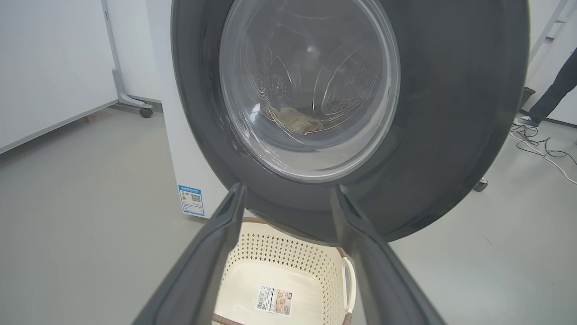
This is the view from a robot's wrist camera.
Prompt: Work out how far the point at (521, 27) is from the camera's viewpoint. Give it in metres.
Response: 0.15 m

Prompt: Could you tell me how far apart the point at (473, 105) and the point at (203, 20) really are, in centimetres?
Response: 39 cm

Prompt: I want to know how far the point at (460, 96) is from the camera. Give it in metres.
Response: 0.19 m

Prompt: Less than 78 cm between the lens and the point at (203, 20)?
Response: Yes

